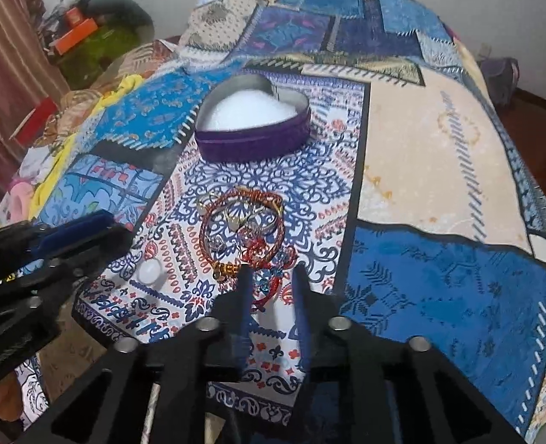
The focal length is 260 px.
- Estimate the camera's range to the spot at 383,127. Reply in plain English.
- 22.6 cm.
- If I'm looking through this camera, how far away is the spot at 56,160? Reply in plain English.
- Looks like 44.3 cm.
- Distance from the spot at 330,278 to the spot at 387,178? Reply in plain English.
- roughly 10.0 cm
